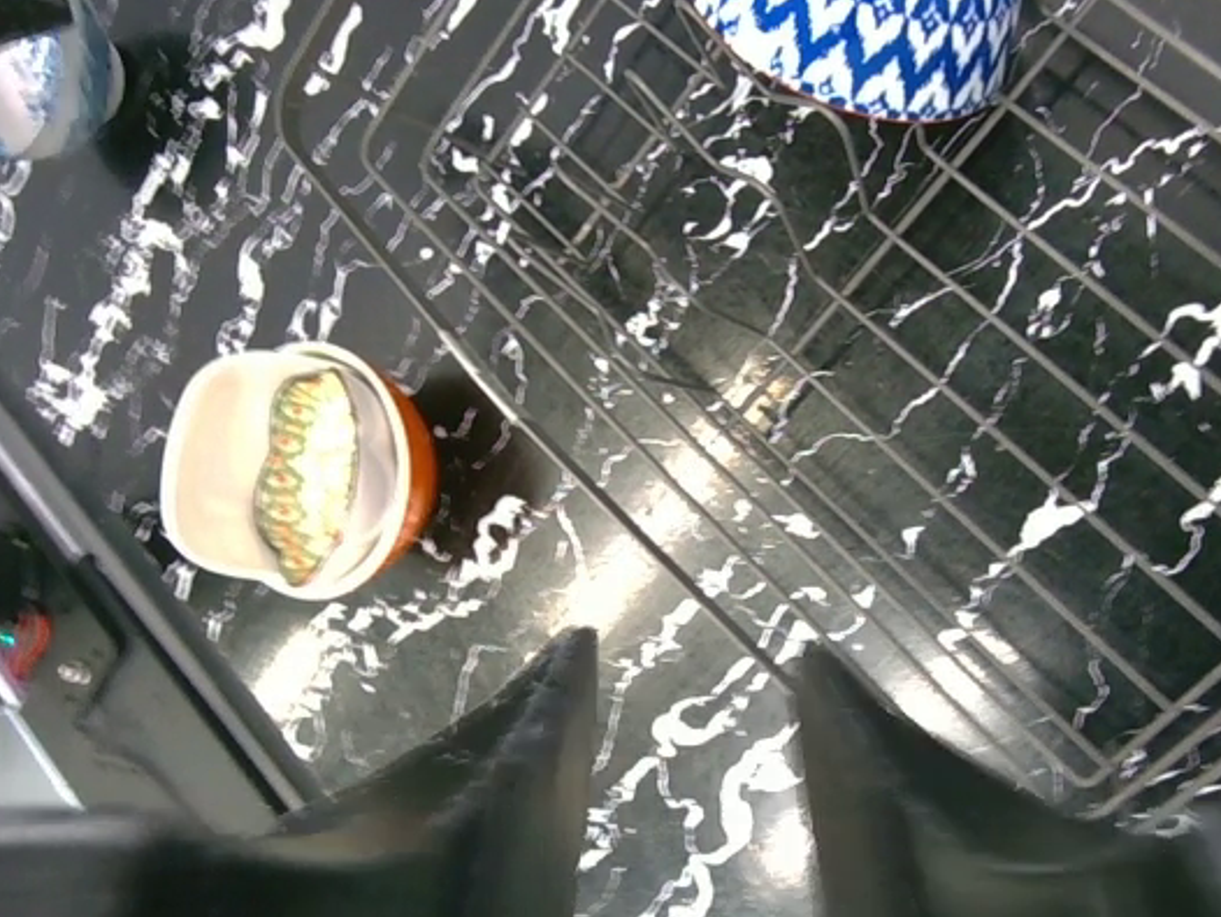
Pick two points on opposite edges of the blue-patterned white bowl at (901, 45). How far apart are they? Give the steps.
True size ≈ 9.4 cm
Edges: (727, 45), (1013, 45)
Size in pixels = 1013 − 727 = 286 px
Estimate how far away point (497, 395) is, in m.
0.44
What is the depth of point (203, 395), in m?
0.39
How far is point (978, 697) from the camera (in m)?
0.36
